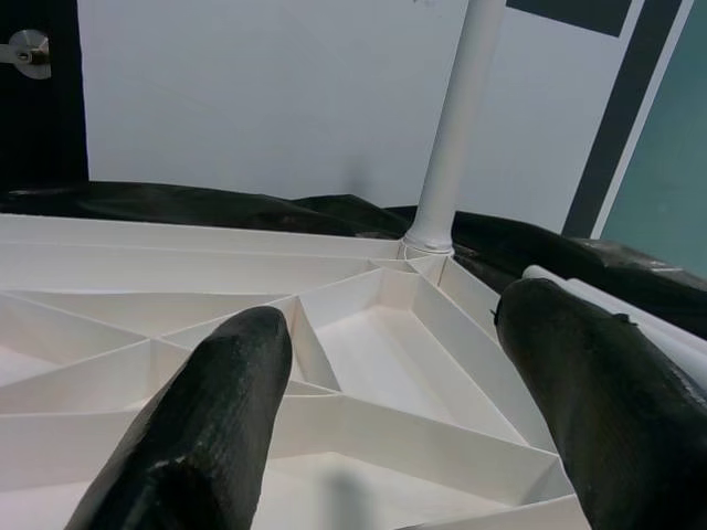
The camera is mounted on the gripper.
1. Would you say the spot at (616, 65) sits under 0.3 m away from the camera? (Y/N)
N
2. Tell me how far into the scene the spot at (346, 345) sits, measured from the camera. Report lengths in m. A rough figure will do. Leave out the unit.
0.30
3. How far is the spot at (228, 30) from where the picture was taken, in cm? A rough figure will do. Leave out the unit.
55
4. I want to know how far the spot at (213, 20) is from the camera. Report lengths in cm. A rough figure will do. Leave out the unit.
54
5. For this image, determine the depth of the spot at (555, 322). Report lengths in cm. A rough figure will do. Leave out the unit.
8
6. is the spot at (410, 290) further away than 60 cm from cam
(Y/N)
N
